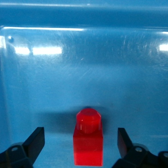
**Are the gripper fingertips closer than 0.043 m to the red block seen at (88, 147)? Reply YES or NO.**
YES

